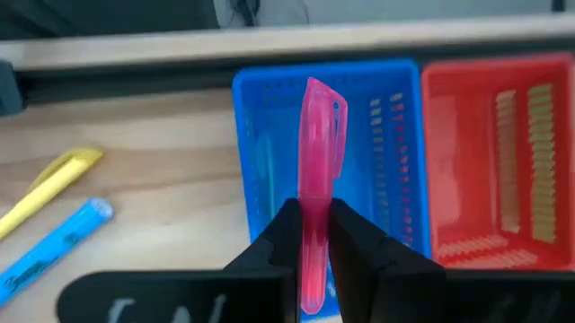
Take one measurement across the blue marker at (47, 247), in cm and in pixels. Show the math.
Actual size ≈ 1.7 cm
Edge pixels: (42, 240), (58, 260)
Size in pixels = sqrt((58 - 42)^2 + (260 - 240)^2) = 26 px
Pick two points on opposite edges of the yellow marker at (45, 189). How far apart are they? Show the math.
Actual size ≈ 1.6 cm
Edge pixels: (36, 178), (52, 197)
Size in pixels = sqrt((52 - 36)^2 + (197 - 178)^2) = 25 px
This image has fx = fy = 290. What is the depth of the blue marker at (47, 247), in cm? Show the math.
Depth = focal length * actual size / size in pixels = 290 * 1.7 / 26 = 19.0 cm
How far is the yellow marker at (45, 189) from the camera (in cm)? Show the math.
Depth = focal length * actual size / size in pixels = 290 * 1.6 / 25 = 18.6 cm
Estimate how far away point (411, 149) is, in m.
0.188
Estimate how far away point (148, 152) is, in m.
0.210
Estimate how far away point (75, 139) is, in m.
0.201
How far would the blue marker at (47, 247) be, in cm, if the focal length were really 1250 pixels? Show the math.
Depth = focal length * actual size / size in pixels = 1250 * 1.7 / 26 = 81.7 cm
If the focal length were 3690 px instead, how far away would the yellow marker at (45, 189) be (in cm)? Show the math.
Depth = focal length * actual size / size in pixels = 3690 * 1.6 / 25 = 236.2 cm
